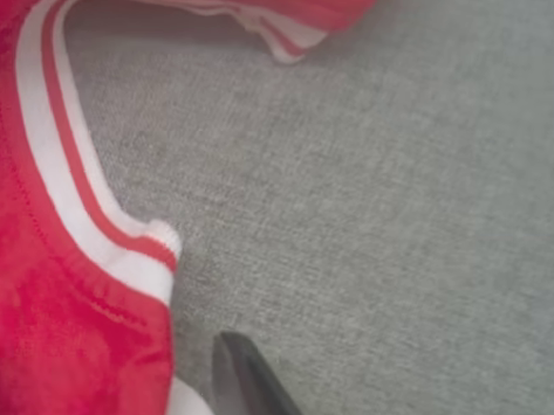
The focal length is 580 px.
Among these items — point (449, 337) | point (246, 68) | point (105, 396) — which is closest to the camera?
point (105, 396)

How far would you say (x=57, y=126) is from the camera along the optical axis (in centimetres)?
12.5

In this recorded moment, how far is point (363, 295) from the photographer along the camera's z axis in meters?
0.129

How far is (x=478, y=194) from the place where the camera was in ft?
0.463

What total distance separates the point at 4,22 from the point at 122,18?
0.139ft

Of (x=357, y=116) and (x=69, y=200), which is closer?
(x=69, y=200)

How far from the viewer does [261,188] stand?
0.447 ft

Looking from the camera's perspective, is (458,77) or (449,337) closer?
(449,337)

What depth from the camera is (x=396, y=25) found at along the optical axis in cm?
15.9

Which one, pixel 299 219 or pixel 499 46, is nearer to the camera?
pixel 299 219

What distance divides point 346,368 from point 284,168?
0.046 metres

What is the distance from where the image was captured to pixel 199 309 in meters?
0.124

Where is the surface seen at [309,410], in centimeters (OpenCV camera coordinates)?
(0.6, 4.0, 11.8)

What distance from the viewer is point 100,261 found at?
0.114 meters

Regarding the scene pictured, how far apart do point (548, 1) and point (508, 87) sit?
28 millimetres

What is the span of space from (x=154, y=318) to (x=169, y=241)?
0.020 meters

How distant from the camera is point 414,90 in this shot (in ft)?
0.494

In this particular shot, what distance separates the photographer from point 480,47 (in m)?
0.158

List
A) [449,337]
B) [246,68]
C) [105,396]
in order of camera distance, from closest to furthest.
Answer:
[105,396] → [449,337] → [246,68]

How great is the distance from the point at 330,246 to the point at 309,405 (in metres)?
0.034

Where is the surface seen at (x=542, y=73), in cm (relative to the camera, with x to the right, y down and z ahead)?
(5.7, -3.0, 15.7)

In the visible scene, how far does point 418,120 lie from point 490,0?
0.040 meters

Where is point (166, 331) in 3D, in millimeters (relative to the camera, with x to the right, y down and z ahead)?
(-21, 24, 110)
